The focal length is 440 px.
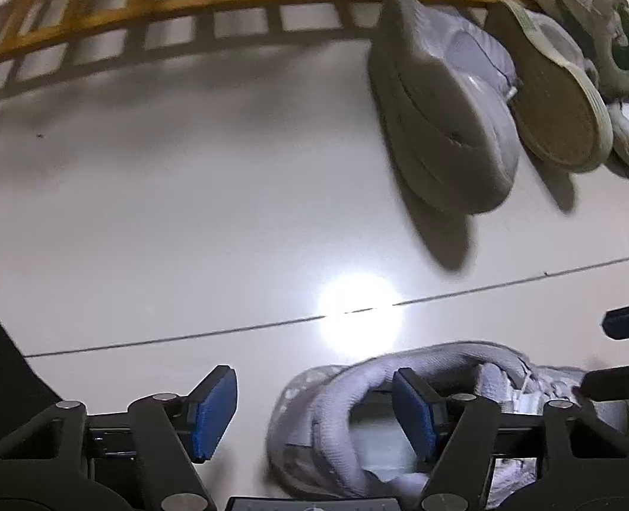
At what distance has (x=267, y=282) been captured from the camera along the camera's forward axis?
0.28m

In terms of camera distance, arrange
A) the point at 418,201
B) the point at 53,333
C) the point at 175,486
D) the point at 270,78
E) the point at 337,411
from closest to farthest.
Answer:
the point at 175,486 < the point at 337,411 < the point at 53,333 < the point at 418,201 < the point at 270,78

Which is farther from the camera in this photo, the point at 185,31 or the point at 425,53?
the point at 185,31

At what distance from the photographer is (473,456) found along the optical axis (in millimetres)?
74

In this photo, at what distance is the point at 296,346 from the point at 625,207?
12.01 inches

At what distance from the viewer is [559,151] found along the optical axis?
0.977 ft

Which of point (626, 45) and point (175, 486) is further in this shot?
point (626, 45)

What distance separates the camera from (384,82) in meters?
0.32

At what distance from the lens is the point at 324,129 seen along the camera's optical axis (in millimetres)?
330

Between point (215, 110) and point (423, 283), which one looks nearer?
point (423, 283)

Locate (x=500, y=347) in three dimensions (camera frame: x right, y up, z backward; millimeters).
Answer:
(79, -38, -173)

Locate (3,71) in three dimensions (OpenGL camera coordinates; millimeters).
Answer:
(-336, 204, -365)

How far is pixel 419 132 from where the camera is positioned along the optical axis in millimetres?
270

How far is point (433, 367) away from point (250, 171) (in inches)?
7.79

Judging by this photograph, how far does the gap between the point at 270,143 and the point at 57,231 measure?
171 millimetres

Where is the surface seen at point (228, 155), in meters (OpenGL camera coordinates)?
(-0.063, 0.073, -0.316)

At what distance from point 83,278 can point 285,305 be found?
0.454ft

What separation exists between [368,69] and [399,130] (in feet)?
0.32

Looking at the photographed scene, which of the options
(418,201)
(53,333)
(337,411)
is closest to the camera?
(337,411)

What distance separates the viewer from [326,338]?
0.856 ft

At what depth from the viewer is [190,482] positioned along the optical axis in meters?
0.07

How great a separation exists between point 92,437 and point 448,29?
1.064ft

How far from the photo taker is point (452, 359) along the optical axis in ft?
0.56
